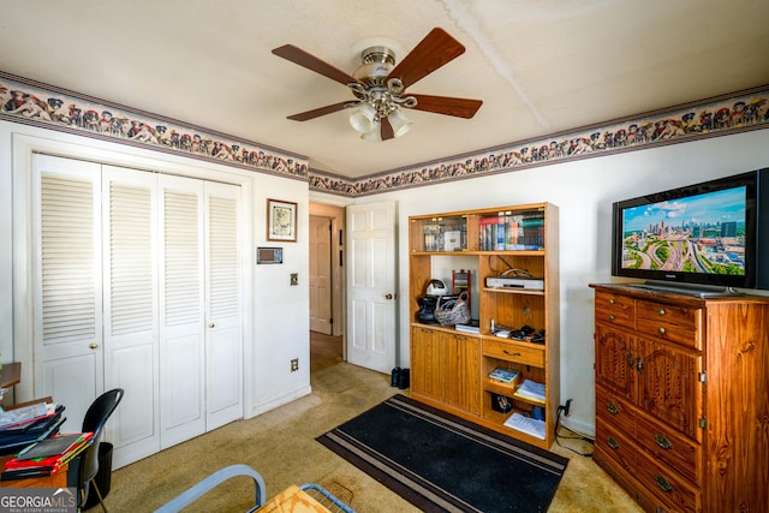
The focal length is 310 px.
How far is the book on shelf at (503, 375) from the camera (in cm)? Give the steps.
Opposite edges: (489, 373), (518, 377)
True size ≈ 25.9 cm
Size in pixels = √((518 - 489)² + (377 - 373)²) = 29 px
Distance = focal length · true size / size in pixels = 310 · 25.9 / 29 = 276.9 cm
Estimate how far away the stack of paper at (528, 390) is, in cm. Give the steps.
Opposite edges: (516, 388), (545, 398)
True size ≈ 25.2 cm
Size in pixels = √((545 - 516)² + (398 - 388)²) = 31 px
Distance = focal length · true size / size in pixels = 310 · 25.2 / 31 = 252.0 cm
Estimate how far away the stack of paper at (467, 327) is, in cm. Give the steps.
Opposite edges: (455, 327), (479, 327)
True size ≈ 23.0 cm
Size in pixels = 479 - 455 = 24 px
Distance = focal length · true size / size in pixels = 310 · 23.0 / 24 = 297.1 cm
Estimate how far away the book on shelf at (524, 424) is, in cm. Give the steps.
Opposite edges: (505, 421), (545, 436)
True size ≈ 36.0 cm
Size in pixels = √((545 - 505)² + (436 - 421)²) = 43 px
Distance = focal length · true size / size in pixels = 310 · 36.0 / 43 = 259.5 cm
